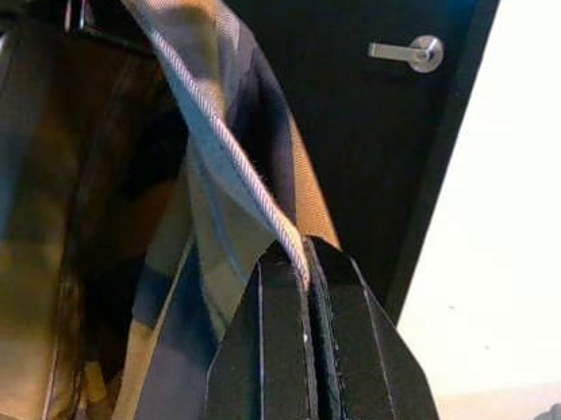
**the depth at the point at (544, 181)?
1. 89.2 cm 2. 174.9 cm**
1

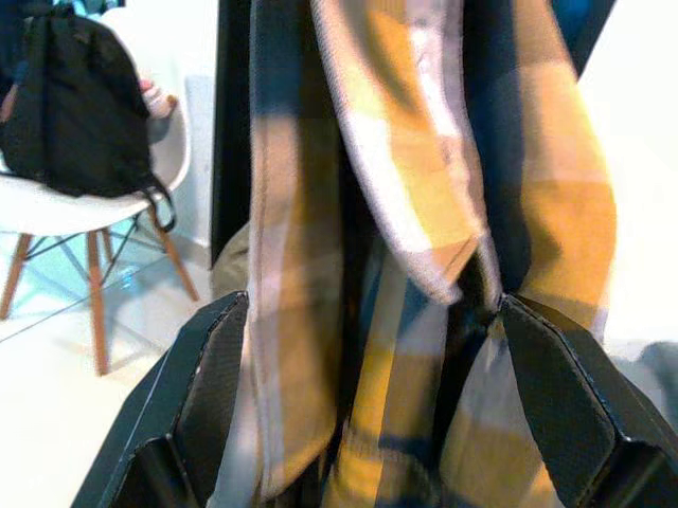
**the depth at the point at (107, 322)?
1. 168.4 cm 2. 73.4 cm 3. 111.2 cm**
3

